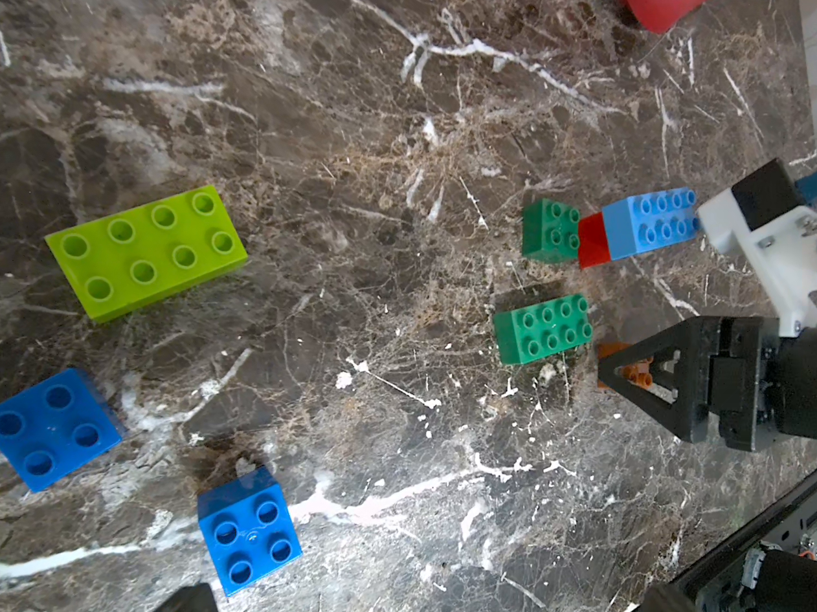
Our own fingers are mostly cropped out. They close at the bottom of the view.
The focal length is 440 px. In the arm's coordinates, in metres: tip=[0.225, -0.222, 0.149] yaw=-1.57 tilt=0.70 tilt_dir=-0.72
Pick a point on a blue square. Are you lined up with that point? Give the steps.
Blue square: pixel (248, 528)
Going straight down, the gripper lands at: (286, 481)
Gap right in the image: about -0.023 m
Gap up in the image: about -0.008 m
Image right, in the arm's axes = (cos(yaw), sin(yaw)) = (cos(-1.57), sin(-1.57)) = (0.001, -1.000)
Image up, in the arm's axes = (-sin(yaw), cos(yaw)) = (1.000, 0.001)
Move = gap right * image right + gap up * image up = -0.023 * (0.001, -1.000) + (-0.008) * (1.000, 0.001) = (-0.008, 0.023) m
Goal = tip + move = (0.225, -0.222) + (-0.008, 0.023) = (0.217, -0.199) m
Length of the move = sqrt((-0.008)^2 + 0.023^2) = 0.024 m
Lined up (within 0.02 m)? 0.024 >= 0.02, so no
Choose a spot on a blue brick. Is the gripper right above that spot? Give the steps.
Blue brick: pixel (648, 220)
Going straight down, the gripper lands at: (286, 481)
Gap right in the image: about 0.201 m
Gap up in the image: about 0.139 m
Image right, in the arm's axes = (cos(yaw), sin(yaw)) = (cos(-1.57), sin(-1.57)) = (0.001, -1.000)
Image up, in the arm's axes = (-sin(yaw), cos(yaw)) = (1.000, 0.001)
Move = gap right * image right + gap up * image up = 0.201 * (0.001, -1.000) + 0.139 * (1.000, 0.001) = (0.139, -0.201) m
Goal = tip + move = (0.225, -0.222) + (0.139, -0.201) = (0.364, -0.423) m
Length of the move = sqrt(0.139^2 + (-0.201)^2) = 0.244 m
Lined up (within 0.02 m)? 0.244 >= 0.02, so no
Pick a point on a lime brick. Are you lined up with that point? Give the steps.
Lime brick: pixel (148, 250)
Going straight down, the gripper lands at: (286, 481)
Gap right in the image: about -0.059 m
Gap up in the image: about 0.097 m
Image right, in the arm's axes = (cos(yaw), sin(yaw)) = (cos(-1.57), sin(-1.57)) = (0.001, -1.000)
Image up, in the arm's axes = (-sin(yaw), cos(yaw)) = (1.000, 0.001)
Move = gap right * image right + gap up * image up = -0.059 * (0.001, -1.000) + 0.097 * (1.000, 0.001) = (0.097, 0.059) m
Goal = tip + move = (0.225, -0.222) + (0.097, 0.059) = (0.322, -0.163) m
Length of the move = sqrt(0.097^2 + 0.059^2) = 0.114 m
Lined up (within 0.02 m)? 0.114 >= 0.02, so no
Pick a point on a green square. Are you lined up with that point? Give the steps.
Green square: pixel (551, 229)
Going straight down, the gripper lands at: (286, 481)
Gap right in the image: about 0.160 m
Gap up in the image: about 0.138 m
Image right, in the arm's axes = (cos(yaw), sin(yaw)) = (cos(-1.57), sin(-1.57)) = (0.001, -1.000)
Image up, in the arm's axes = (-sin(yaw), cos(yaw)) = (1.000, 0.001)
Move = gap right * image right + gap up * image up = 0.160 * (0.001, -1.000) + 0.138 * (1.000, 0.001) = (0.138, -0.160) m
Goal = tip + move = (0.225, -0.222) + (0.138, -0.160) = (0.363, -0.382) m
Length of the move = sqrt(0.138^2 + (-0.160)^2) = 0.211 m
Lined up (within 0.02 m)? 0.211 >= 0.02, so no
